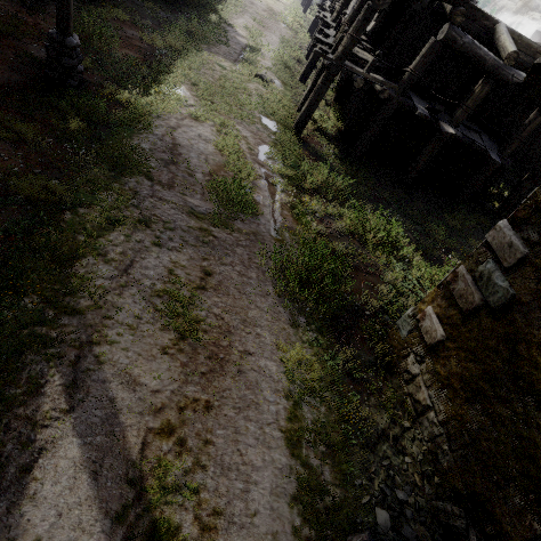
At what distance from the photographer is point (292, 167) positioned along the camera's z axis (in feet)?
37.0

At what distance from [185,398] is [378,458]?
2855 mm

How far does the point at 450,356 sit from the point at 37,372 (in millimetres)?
5498

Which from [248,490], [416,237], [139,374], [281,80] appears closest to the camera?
[248,490]

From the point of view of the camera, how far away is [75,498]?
11.2 feet

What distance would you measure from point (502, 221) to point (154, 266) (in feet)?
17.4

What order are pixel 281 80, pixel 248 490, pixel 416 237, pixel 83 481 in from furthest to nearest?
pixel 281 80 → pixel 416 237 → pixel 248 490 → pixel 83 481

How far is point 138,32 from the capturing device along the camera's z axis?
14611 millimetres

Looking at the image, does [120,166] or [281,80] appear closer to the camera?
[120,166]

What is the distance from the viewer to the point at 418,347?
6.13m

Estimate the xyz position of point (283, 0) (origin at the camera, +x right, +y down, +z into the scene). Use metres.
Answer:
(1.23, -24.52, 33.73)

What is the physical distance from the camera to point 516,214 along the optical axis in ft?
16.2

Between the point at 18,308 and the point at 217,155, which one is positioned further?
the point at 217,155

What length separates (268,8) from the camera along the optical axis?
27807 millimetres

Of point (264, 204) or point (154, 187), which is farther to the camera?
point (264, 204)

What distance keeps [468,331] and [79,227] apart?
6298 mm

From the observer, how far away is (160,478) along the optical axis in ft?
12.4

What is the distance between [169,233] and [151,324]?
2.15 metres

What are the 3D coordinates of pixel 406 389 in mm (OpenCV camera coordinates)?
(2345, 2056, 6164)

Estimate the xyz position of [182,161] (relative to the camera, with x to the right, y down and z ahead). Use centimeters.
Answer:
(-210, -259, 883)

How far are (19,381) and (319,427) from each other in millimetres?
3602

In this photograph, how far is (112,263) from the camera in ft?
18.8

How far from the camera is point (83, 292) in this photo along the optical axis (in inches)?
203
